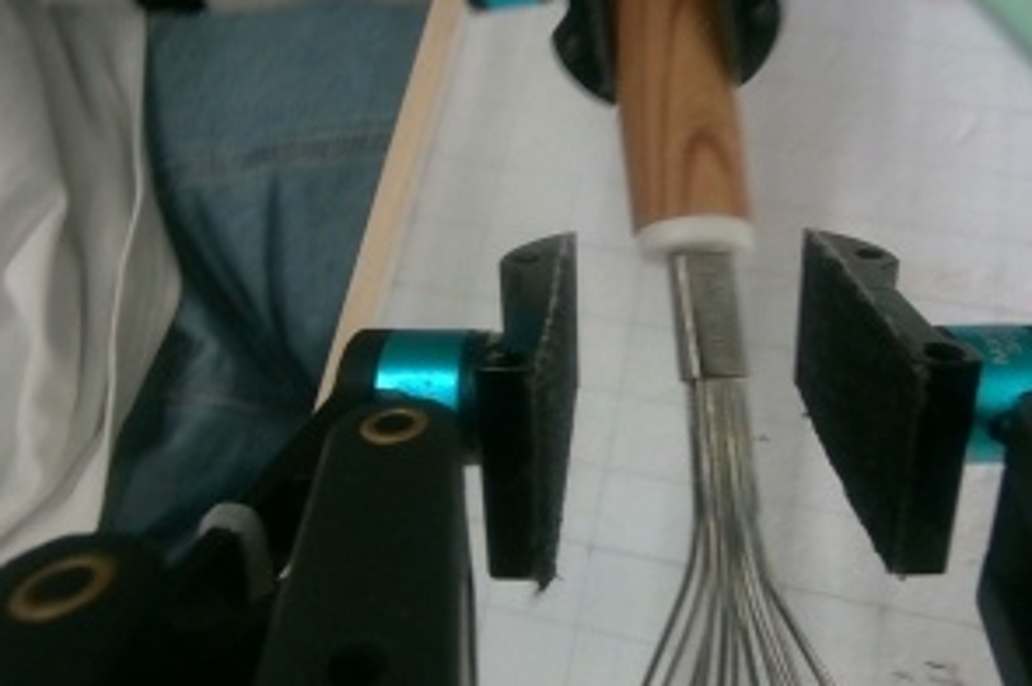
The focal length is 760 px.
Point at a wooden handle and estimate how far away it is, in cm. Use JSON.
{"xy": [676, 89], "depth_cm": 12.3}
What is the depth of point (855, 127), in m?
0.220
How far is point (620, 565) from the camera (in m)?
0.191
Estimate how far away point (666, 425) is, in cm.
20.1
